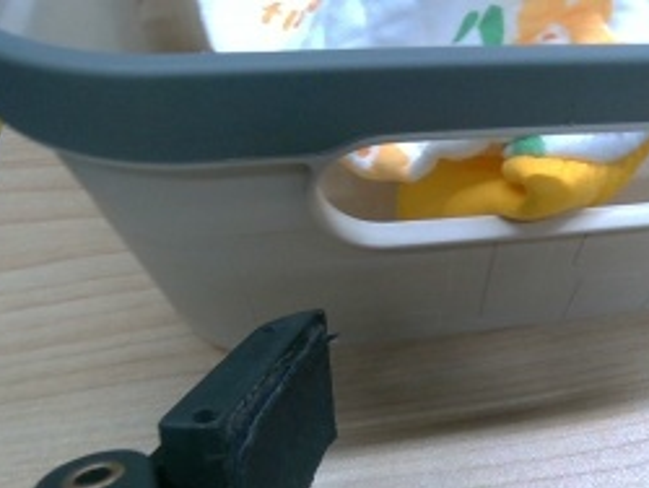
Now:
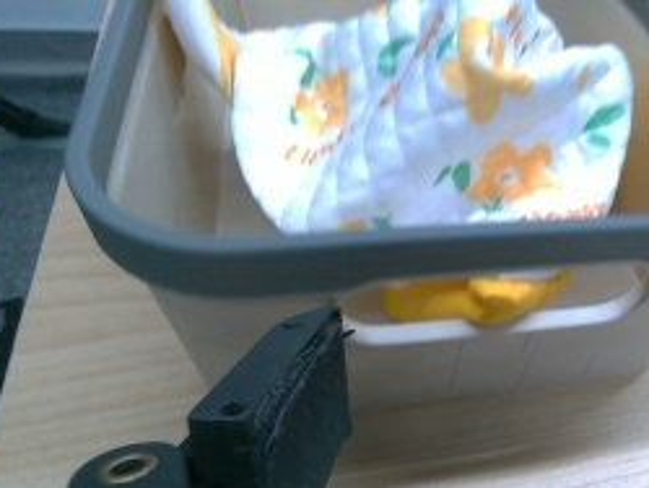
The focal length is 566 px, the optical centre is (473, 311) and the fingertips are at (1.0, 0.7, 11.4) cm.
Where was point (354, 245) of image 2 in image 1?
[324, 71]
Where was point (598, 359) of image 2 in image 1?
out of view
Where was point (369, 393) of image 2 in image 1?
[371, 321]
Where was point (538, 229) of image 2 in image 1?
[600, 57]
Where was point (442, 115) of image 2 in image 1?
out of view
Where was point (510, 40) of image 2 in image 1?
out of view
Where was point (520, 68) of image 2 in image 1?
out of view
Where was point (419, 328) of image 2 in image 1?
[436, 225]
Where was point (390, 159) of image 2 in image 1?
out of view
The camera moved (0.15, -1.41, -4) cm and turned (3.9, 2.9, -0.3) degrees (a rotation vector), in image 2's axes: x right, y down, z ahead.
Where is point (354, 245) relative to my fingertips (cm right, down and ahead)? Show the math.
Same point in image 1: (324, 71)
Lens distortion: small
Corrected for the turn = (324, 71) rotated by (-3.9, -2.9, 0.3) degrees = (298, 111)
Parallax in y = 111 - 245 = -134 px
Pixels from centre = 111 - 311 = -200 px
Depth = (focal length * move down - pixels from centre * move ahead) / parallax = (566 * (-1.41) - (-200) * (-4)) / (-134) = (-798.06 - 800) / (-134) = -1598.06 / (-134) = 11.9 cm
Right of the camera = (x - centre x) * depth / focal length = (354 - 473) * 11.9 / 566 = -2.5 cm
Down from the camera = (y - centre y) * depth / focal length = (245 - 311) * 11.9 / 566 = -1.4 cm
From the fingertips = (right, down, depth) - fingertips = (-2.5, -1.4, 11.9) - (1.0, 0.7, 11.4) = (-3.5, -2.1, 0.5) cm
Would closing now pinch that exact spot? no
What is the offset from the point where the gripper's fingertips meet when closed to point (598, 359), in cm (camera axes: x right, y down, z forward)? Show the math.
Same point in image 1: out of view, so can't triangulate
Estimated depth ~ 19.5 cm
Right of the camera = (x - centre x) * depth / focal length = (598 - 473) * 19.5 / 566 = 4.3 cm
Down from the camera = (y - centre y) * depth / focal length = (359 - 311) * 19.5 / 566 = 1.7 cm
From the fingertips = (right, down, depth) - fingertips = (4.3, 1.7, 19.5) - (1.0, 0.7, 11.4) = (3.3, 1.0, 8.1) cm
Would closing now pinch that exact spot? no
